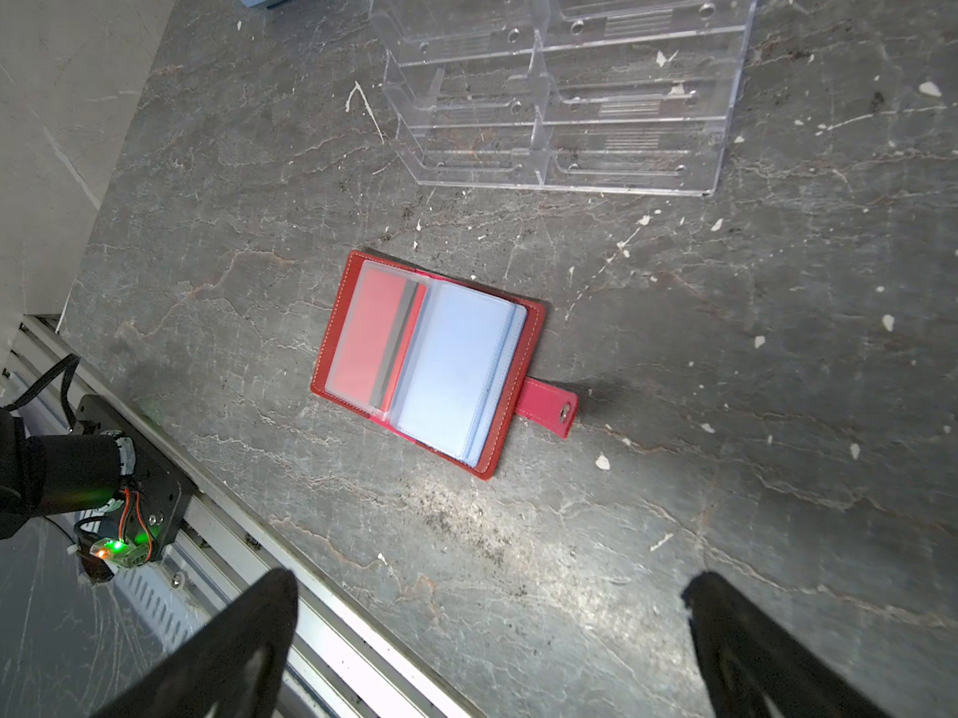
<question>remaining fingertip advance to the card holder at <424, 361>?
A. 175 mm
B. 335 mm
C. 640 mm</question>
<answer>A. 175 mm</answer>
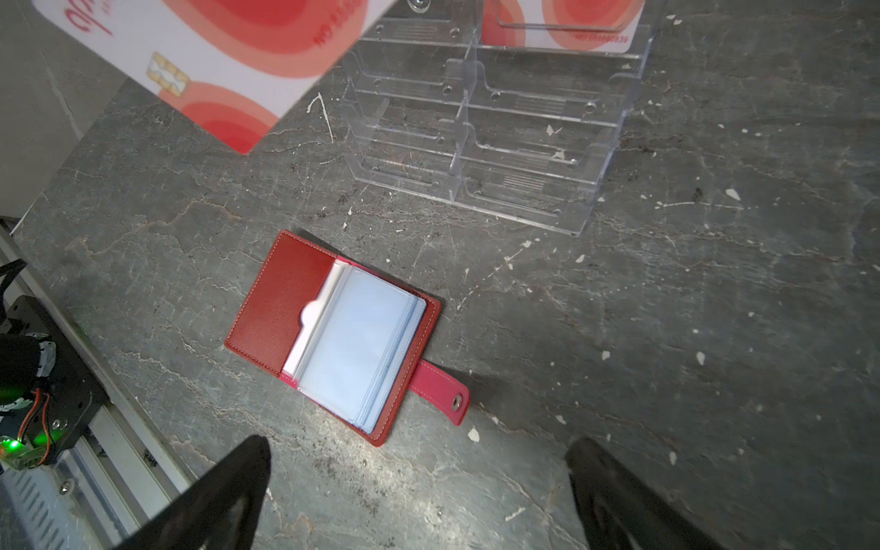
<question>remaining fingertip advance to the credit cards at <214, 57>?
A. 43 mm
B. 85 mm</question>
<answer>A. 43 mm</answer>
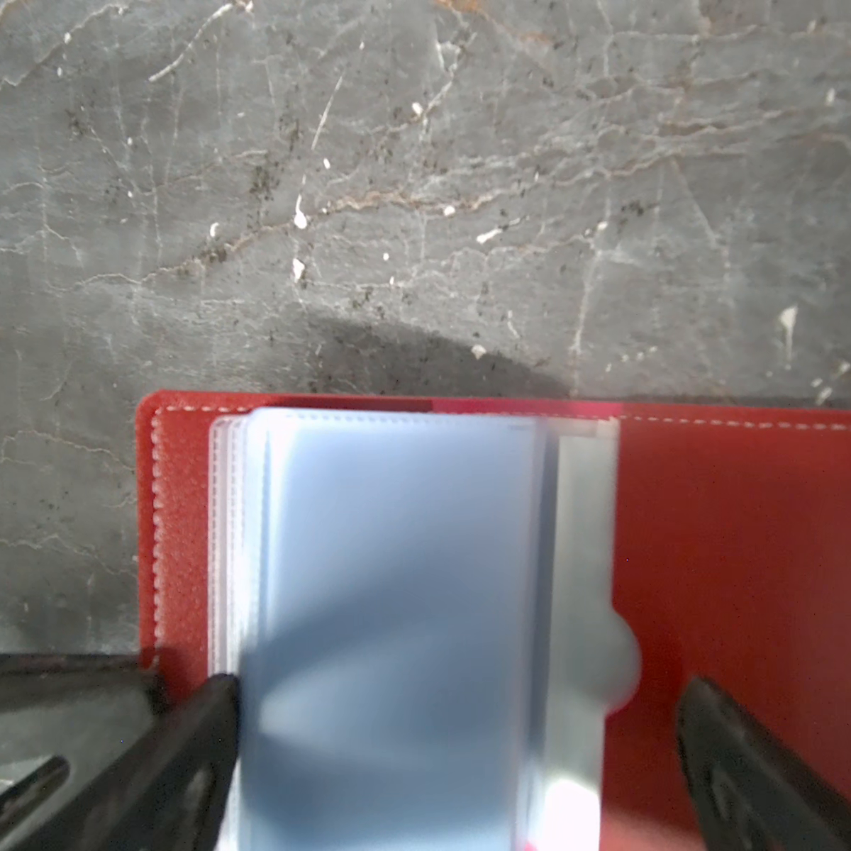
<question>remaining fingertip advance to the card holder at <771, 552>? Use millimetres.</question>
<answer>6 mm.</answer>
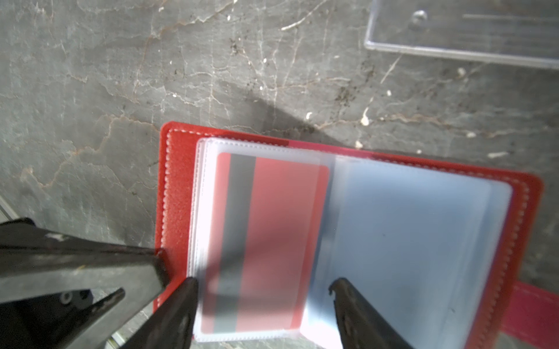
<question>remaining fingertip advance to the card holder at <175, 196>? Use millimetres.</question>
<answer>11 mm.</answer>
